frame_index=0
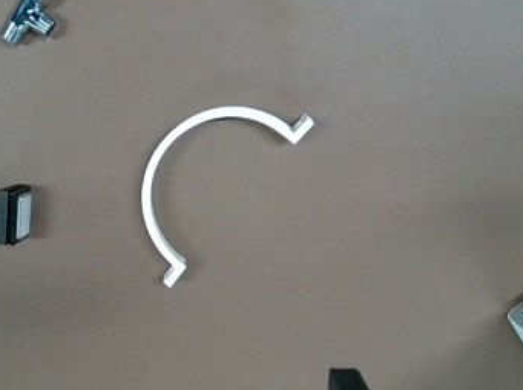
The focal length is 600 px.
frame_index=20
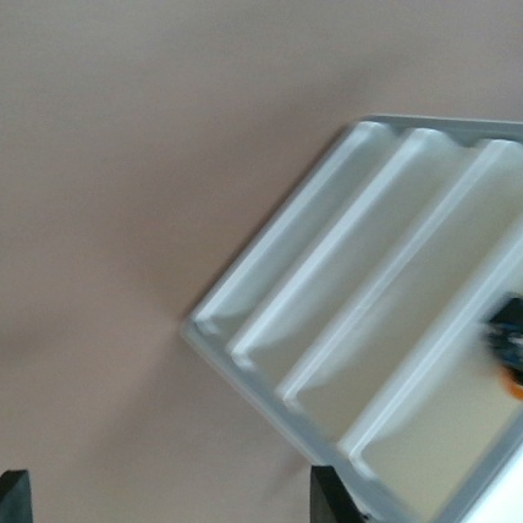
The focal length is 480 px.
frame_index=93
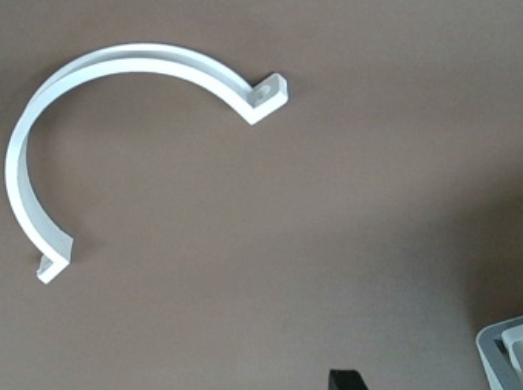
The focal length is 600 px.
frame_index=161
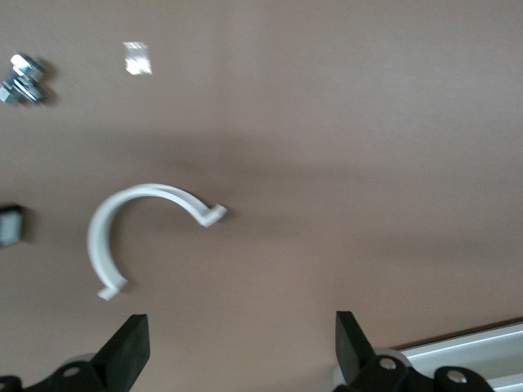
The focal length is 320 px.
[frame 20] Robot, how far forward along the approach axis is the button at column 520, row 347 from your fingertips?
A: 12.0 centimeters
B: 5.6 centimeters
A: 12.0 centimeters

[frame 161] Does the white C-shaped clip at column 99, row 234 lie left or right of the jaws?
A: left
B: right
A: left

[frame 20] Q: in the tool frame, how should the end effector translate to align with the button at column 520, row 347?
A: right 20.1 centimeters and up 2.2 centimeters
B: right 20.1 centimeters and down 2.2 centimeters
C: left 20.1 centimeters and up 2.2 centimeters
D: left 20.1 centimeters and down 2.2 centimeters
A: right 20.1 centimeters and up 2.2 centimeters

